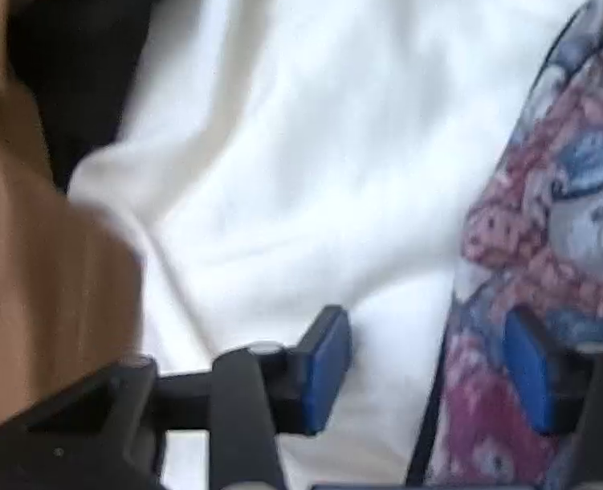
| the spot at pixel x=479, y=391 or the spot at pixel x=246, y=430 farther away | The spot at pixel x=479, y=391 |
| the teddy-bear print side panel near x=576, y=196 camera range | 15 cm |
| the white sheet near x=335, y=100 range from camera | 18 cm |
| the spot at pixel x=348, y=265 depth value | 16 cm |
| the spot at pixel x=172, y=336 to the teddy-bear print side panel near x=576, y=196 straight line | 12 cm |
